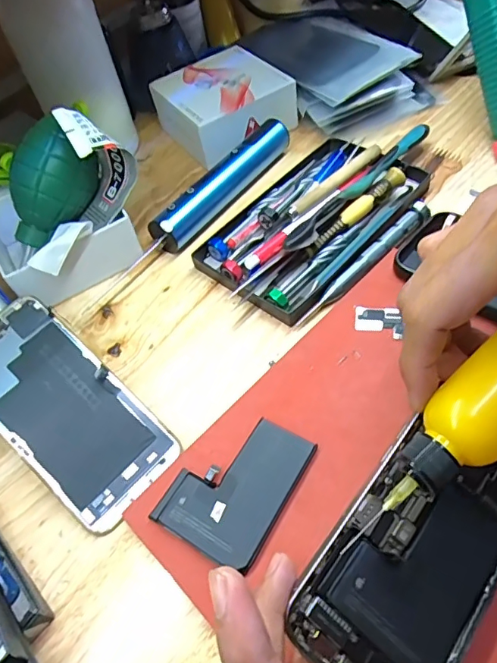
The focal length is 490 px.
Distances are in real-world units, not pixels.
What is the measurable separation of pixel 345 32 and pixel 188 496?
0.450 meters

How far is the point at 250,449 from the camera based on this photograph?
0.272 meters

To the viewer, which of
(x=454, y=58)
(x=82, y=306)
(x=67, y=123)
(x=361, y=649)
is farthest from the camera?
(x=454, y=58)

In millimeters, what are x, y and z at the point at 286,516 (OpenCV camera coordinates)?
(19, 94, 251)

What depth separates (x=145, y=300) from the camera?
364 millimetres

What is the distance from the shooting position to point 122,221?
36.0cm

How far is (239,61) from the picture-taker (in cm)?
46.8

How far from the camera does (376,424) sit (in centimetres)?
27.4

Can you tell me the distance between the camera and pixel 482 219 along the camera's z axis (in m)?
0.194

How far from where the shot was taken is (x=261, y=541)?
0.799 ft

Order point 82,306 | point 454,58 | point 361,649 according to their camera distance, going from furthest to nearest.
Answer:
point 454,58 → point 82,306 → point 361,649

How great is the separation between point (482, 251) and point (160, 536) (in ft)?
0.660

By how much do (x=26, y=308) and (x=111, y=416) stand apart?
0.289 ft

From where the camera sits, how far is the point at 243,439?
276 mm

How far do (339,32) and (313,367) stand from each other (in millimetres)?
359

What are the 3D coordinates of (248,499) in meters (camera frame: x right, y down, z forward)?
(0.000, 0.087, 0.256)

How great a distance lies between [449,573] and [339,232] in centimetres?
23.2

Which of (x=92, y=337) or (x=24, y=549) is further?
(x=92, y=337)

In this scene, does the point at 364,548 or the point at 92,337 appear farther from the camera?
the point at 92,337

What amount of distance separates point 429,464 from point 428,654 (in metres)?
0.076

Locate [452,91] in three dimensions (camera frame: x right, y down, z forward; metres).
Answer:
(0.196, -0.230, 0.473)

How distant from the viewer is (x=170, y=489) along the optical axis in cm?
26.4
